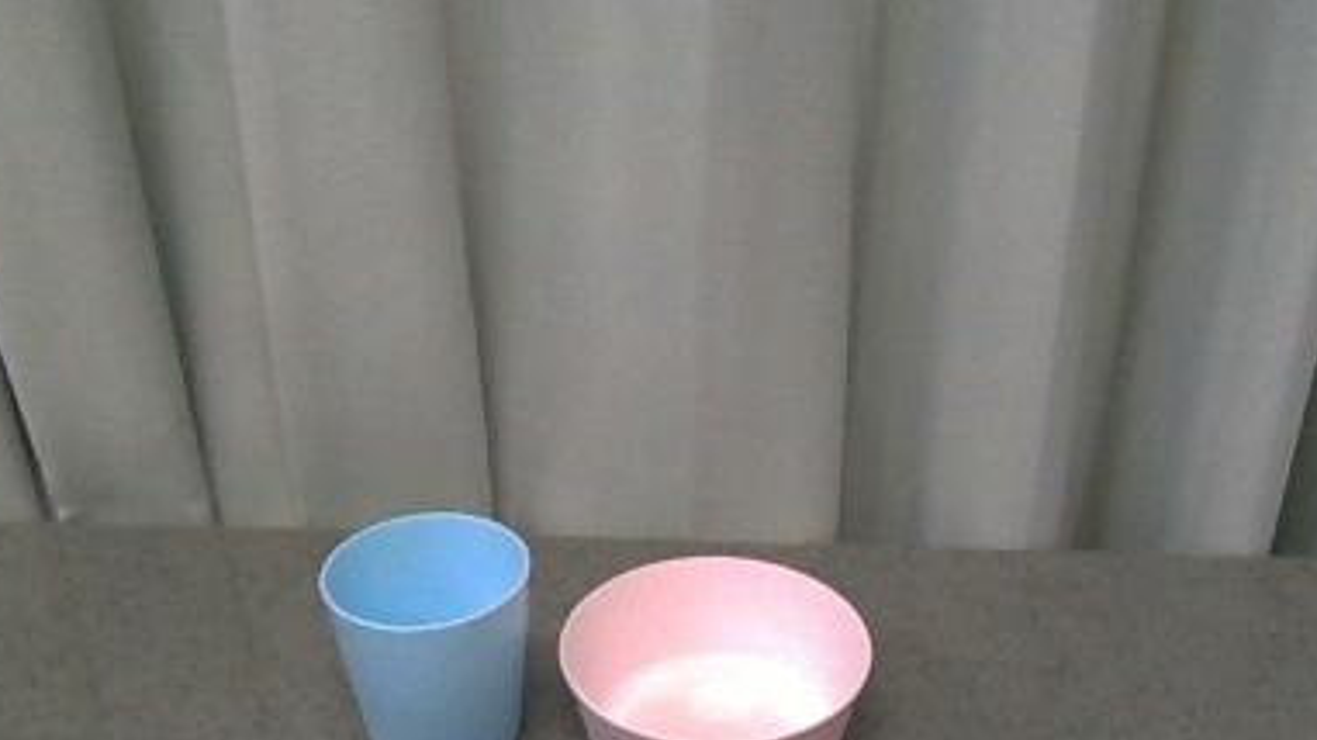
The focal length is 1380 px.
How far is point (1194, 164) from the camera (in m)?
0.609
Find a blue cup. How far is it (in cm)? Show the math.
Pixel: (426, 596)
Opposite edges: (340, 646), (523, 646)
Size in the image = 523 - 340 = 183 px
Actual size ≈ 6.6 cm
Depth = focal length * actual size / size in the image = 1380 * 6.6 / 183 = 49.8 cm
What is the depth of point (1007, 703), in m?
0.572
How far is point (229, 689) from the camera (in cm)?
58.4
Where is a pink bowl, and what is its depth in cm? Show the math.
Pixel: (717, 669)
Opposite edges: (572, 686), (862, 686)
Size in the image = 862 - 572 = 290 px
Actual size ≈ 11.4 cm
Depth = focal length * actual size / size in the image = 1380 * 11.4 / 290 = 54.2 cm
